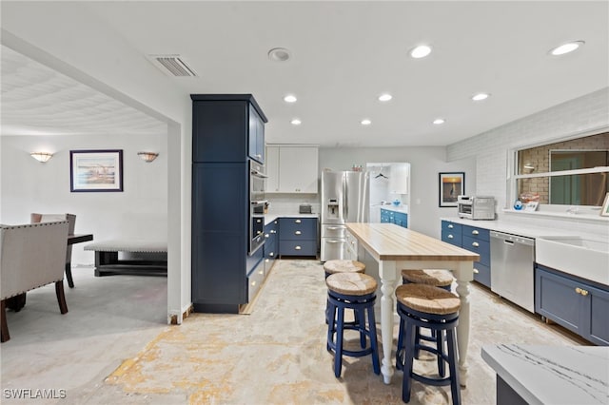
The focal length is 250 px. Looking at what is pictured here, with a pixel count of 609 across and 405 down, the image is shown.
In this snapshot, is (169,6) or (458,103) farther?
(458,103)

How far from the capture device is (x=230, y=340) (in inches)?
86.4

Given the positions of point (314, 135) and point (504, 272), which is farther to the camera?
point (314, 135)

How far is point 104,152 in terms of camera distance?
435cm

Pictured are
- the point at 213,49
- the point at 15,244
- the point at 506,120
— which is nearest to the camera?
the point at 213,49

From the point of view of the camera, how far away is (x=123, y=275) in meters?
4.02

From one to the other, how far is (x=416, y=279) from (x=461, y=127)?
10.2 feet

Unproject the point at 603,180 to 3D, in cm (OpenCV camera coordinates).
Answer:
(323, -24, 267)

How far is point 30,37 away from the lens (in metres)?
1.16

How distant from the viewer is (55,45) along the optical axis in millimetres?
1271

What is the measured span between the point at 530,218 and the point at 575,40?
2.48 m

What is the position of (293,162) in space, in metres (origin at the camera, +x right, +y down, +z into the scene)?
(-0.23, -0.85, 5.20)

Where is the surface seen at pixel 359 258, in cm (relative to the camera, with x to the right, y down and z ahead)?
(61, 62, 275)

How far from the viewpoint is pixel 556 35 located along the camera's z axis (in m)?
1.64

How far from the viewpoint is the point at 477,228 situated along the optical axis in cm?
348

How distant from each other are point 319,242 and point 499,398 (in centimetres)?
483

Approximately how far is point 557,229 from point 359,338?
9.33 ft

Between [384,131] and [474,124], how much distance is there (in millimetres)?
1284

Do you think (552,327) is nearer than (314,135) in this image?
Yes

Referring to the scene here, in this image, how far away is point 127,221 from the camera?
4.39m

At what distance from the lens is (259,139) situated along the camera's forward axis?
3182mm

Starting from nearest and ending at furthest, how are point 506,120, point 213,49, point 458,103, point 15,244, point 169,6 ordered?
point 169,6
point 213,49
point 15,244
point 458,103
point 506,120

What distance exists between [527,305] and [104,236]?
246 inches
